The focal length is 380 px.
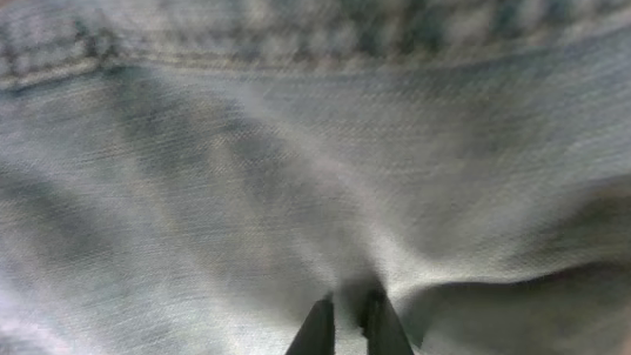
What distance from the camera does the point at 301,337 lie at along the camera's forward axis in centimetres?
7.3

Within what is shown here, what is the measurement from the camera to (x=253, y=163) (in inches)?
4.08

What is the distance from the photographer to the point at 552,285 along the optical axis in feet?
0.34

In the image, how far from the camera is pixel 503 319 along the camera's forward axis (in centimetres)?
10.6

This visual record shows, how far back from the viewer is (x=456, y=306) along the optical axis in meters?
0.11

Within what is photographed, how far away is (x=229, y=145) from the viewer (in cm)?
10.3

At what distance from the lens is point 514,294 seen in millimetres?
106

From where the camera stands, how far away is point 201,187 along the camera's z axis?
0.347 feet
